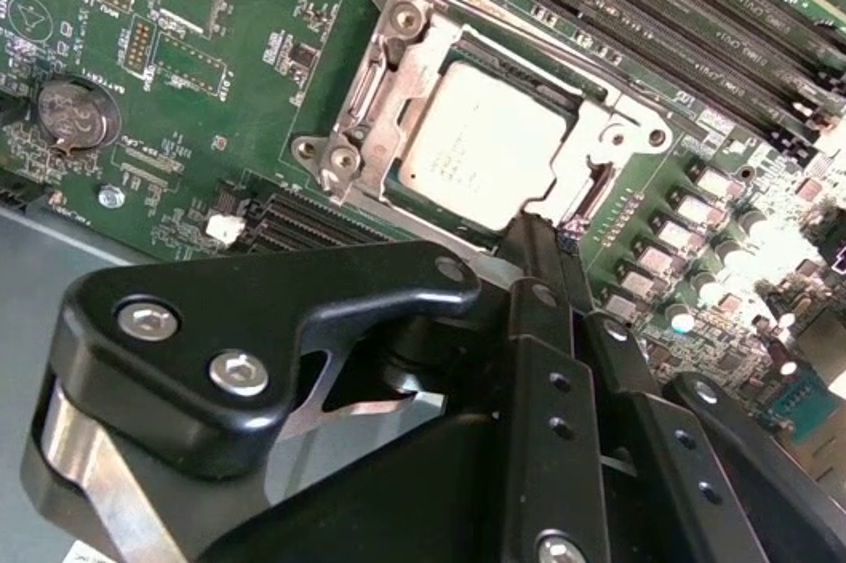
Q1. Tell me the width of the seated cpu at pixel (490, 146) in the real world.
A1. 4.2 centimetres

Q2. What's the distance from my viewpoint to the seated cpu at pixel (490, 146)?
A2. 18.9 centimetres

